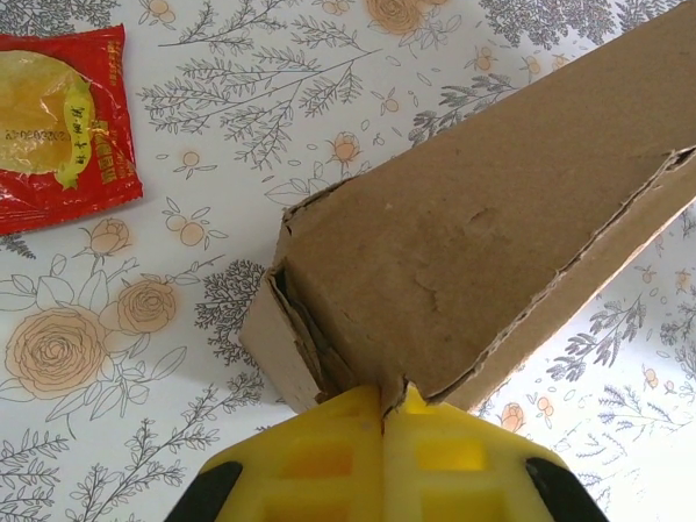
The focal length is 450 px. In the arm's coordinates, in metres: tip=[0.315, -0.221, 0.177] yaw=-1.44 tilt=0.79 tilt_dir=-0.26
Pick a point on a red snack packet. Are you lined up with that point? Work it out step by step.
Red snack packet: at (57, 126)
Where the gripper would land, going straight down: (283, 387)
Error right in the image: about -0.113 m
Error up in the image: about 0.123 m
Image right, in the arm's axes = (cos(yaw), sin(yaw)) = (cos(-1.44), sin(-1.44)) = (0.130, -0.991)
Image up, in the arm's axes = (-sin(yaw), cos(yaw)) = (0.991, 0.130)
Move = error right * image right + error up * image up = -0.113 * (0.130, -0.991) + 0.123 * (0.991, 0.130) = (0.107, 0.128) m
Target = tip + move = (0.315, -0.221) + (0.107, 0.128) = (0.422, -0.093) m
Length of the move = sqrt(0.107^2 + 0.128^2) = 0.167 m
Lined up (within 0.02 m)? 0.167 >= 0.02, so no
